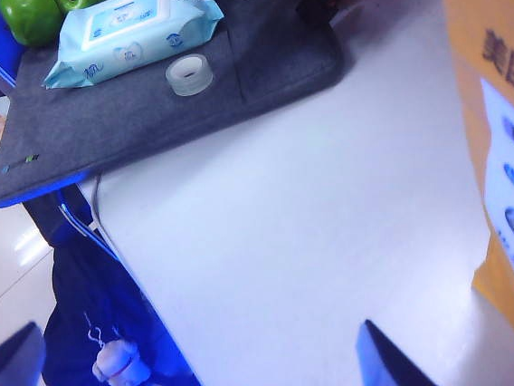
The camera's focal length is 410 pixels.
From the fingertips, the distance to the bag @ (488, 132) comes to 3.6 in.
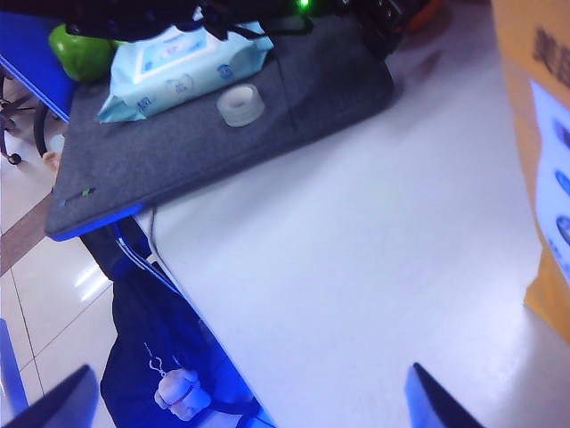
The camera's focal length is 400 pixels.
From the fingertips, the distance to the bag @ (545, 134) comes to 3.8 in.
